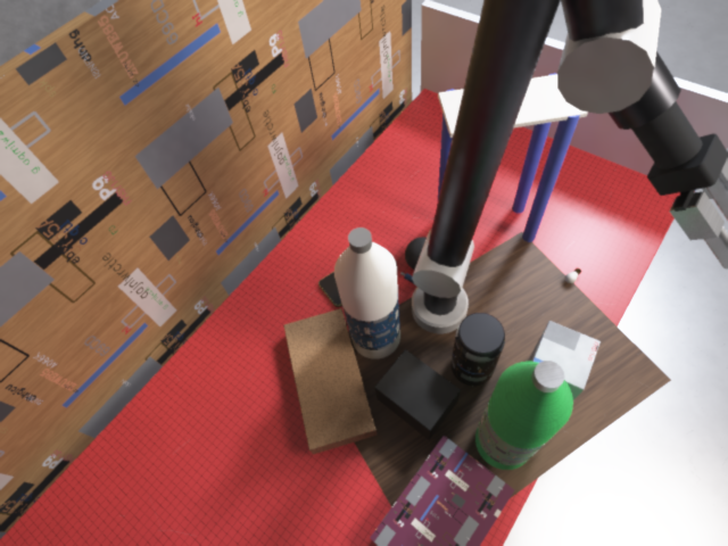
The bottle at (369, 295) lies at a distance from the jar at (477, 348) of about 181 millimeters.
The box at (328, 382) lies at a distance from the point at (453, 489) of about 253 millimeters.
The book at (445, 503) lies at a distance from the point at (427, 505) of about 26 millimeters.
The point at (448, 391) lies at a distance from the point at (138, 162) of about 573 millimeters.
The point at (438, 378) lies at a distance from the point at (218, 362) of about 399 millimeters.
Between the book at (445, 503) and the box at (328, 382), the lens is nearest to the book.
From where the picture was taken, the jar at (477, 348) is about 712 millimeters away.
The depth of the bottle at (369, 295) is 669 millimeters.
